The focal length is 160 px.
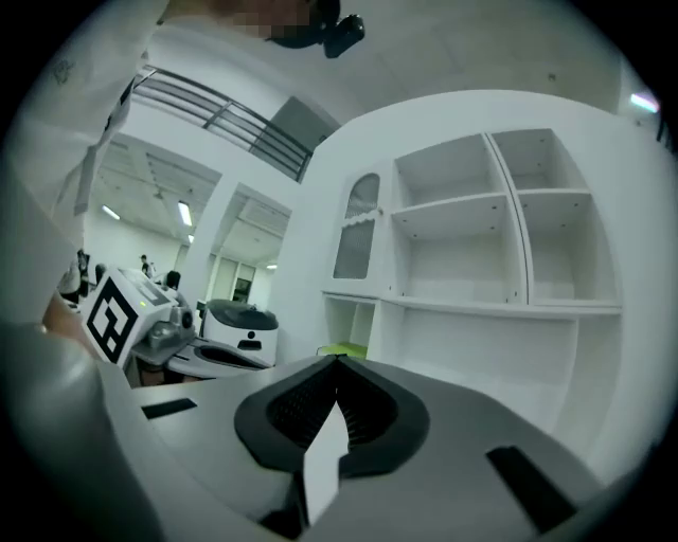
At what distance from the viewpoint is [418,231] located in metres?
0.606

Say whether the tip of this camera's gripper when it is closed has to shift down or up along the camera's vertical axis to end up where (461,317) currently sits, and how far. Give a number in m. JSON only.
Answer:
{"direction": "down", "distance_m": 0.113}

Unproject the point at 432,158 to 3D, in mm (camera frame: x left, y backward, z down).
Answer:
(-398, -538, -482)

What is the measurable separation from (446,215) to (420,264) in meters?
0.245

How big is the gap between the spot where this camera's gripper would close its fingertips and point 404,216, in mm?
568

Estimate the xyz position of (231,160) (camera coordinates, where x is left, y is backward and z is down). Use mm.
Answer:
(1266, -1447, -1313)

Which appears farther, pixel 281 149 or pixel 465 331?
pixel 281 149

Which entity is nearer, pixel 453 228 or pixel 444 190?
pixel 453 228

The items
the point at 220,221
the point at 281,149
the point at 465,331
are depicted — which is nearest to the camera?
the point at 465,331

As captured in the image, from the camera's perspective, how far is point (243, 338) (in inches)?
33.02

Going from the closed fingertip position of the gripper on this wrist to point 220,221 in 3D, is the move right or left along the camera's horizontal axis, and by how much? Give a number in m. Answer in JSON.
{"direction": "left", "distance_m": 1.231}

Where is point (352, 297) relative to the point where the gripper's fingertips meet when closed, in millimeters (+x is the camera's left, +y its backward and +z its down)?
(-57, -494, 48)

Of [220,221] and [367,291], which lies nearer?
[367,291]

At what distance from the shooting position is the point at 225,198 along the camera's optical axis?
143.7cm

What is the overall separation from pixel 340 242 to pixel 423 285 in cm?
40.4

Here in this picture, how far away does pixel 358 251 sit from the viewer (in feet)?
2.047

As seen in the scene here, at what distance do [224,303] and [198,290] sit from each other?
0.617 meters

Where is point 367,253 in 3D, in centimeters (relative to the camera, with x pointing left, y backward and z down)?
(-10.5, -59.0, -6.8)

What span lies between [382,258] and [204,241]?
1.694m

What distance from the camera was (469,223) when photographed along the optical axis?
46.0 cm

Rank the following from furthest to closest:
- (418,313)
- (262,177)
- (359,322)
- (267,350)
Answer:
(262,177) > (267,350) > (359,322) > (418,313)

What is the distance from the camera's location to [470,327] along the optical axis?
1.492ft

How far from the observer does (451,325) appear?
50.4 centimetres

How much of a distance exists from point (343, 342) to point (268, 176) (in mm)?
2110

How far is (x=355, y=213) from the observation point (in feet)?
2.309

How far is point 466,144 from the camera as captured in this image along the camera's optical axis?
416 mm

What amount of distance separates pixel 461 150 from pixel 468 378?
854 millimetres
